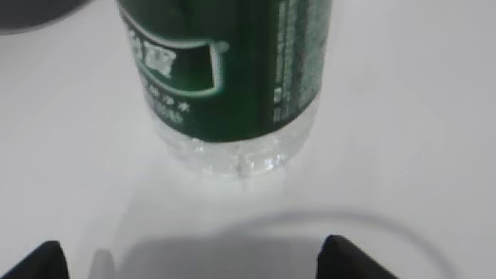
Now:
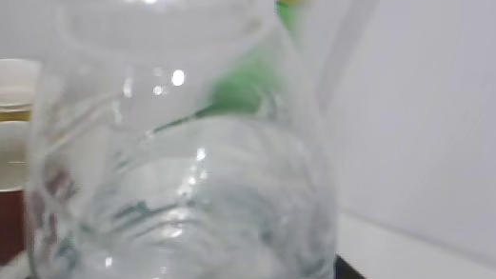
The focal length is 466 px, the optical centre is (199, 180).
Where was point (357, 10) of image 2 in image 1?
out of view
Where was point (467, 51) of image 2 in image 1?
out of view
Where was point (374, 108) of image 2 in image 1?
out of view
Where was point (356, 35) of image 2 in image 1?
out of view
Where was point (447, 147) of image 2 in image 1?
out of view
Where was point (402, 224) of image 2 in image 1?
out of view
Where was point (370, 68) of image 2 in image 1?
out of view
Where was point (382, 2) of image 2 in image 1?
out of view
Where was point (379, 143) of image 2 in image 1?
out of view
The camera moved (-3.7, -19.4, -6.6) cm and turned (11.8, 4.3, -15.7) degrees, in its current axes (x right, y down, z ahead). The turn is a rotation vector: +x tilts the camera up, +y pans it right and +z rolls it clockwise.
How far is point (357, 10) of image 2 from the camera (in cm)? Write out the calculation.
Match in image 1: out of view, so can't triangulate
Estimated depth ~ 35.2 cm
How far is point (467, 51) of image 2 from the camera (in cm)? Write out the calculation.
Match in image 1: out of view, so can't triangulate
Estimated depth ~ 34.0 cm
